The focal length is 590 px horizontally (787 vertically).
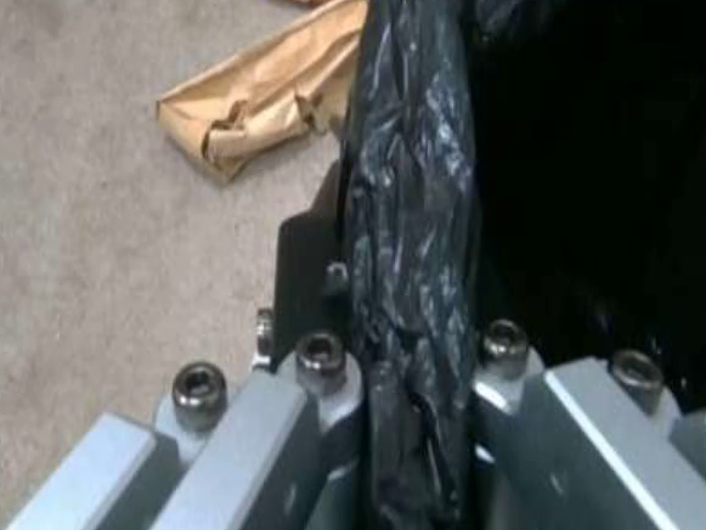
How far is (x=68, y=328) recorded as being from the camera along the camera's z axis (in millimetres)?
457

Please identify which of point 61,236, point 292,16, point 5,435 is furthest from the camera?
point 292,16

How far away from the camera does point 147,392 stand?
0.437 meters

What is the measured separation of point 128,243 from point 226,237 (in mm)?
84

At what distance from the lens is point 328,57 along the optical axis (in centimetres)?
49.8

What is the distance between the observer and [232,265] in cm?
47.8

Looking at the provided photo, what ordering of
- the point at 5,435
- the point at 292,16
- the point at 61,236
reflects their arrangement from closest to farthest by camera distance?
the point at 5,435
the point at 61,236
the point at 292,16

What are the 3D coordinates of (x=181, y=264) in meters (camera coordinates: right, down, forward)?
(-0.141, 0.000, 0.479)

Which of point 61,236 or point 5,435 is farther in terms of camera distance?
point 61,236

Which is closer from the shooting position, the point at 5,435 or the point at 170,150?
the point at 5,435

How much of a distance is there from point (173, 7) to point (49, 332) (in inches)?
11.16

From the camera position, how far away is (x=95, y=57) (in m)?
0.570

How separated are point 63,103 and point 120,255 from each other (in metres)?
0.154

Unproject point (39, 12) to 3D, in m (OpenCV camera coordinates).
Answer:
(-0.336, -0.202, 0.597)

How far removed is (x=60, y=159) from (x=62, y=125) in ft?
0.102

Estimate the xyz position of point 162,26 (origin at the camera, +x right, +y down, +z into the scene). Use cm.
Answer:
(-19.5, -18.3, 58.6)

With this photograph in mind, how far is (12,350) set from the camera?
0.449 metres

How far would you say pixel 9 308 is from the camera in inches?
18.24

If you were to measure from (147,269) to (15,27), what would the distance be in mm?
292

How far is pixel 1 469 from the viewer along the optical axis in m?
0.414

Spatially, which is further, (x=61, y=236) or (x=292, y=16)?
(x=292, y=16)

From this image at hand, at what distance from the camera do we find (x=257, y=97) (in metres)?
0.491

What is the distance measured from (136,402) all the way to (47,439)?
6.7 cm
